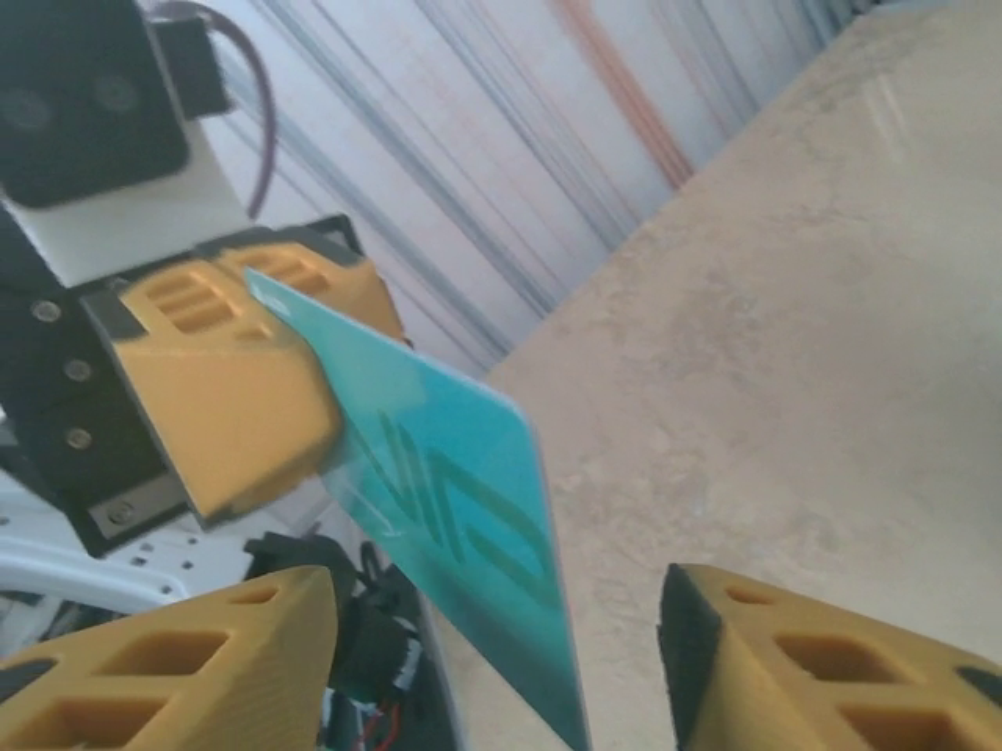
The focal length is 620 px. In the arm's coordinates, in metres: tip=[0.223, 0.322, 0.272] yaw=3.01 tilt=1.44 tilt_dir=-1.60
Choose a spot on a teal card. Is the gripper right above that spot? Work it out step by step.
Teal card: at (456, 518)
Going straight down, the gripper lands at: (501, 593)
Offset right in the image ≈ 0.007 m (measured parallel to the ground, though from here the point appears left of the landing spot)
Offset up in the image ≈ -0.003 m
Image right, in the arm's axes = (cos(yaw), sin(yaw)) = (cos(3.01), sin(3.01)) = (-0.991, 0.131)
Image up, in the arm's axes = (-sin(yaw), cos(yaw)) = (-0.131, -0.991)
Move = offset right * image right + offset up * image up = 0.007 * (-0.991, 0.131) + (-0.003) * (-0.131, -0.991) = (-0.007, 0.004) m
Goal = tip + move = (0.223, 0.322) + (-0.007, 0.004) = (0.216, 0.326) m
Distance to move = sqrt((-0.007)^2 + 0.004^2) = 0.008 m
Lined up (within 0.02 m)? 0.008 < 0.02, so yes
